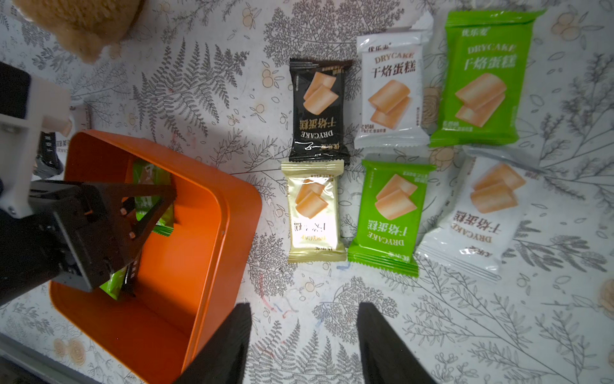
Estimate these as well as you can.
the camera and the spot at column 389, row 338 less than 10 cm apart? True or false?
true

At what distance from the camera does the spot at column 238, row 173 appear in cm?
22.1

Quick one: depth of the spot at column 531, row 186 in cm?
14.0

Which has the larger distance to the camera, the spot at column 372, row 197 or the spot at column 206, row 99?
spot at column 206, row 99

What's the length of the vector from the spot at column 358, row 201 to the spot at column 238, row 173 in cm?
12.3

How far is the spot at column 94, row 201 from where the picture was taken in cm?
16.7

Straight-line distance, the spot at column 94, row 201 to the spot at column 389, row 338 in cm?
21.7

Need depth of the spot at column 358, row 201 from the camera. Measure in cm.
18.7

